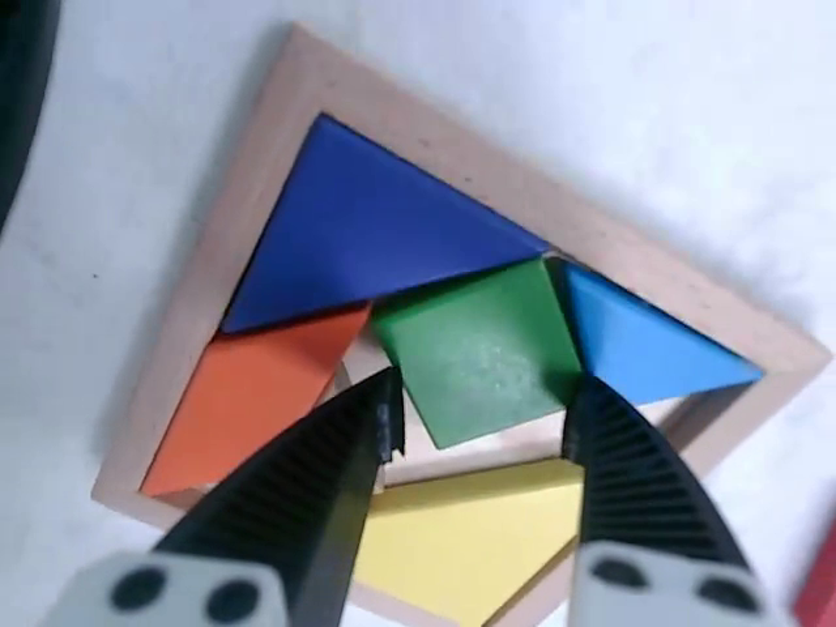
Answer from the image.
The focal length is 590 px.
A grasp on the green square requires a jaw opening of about 37 millimetres.
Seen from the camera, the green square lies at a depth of 126 millimetres.
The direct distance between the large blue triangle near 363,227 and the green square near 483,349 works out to 37 millimetres.
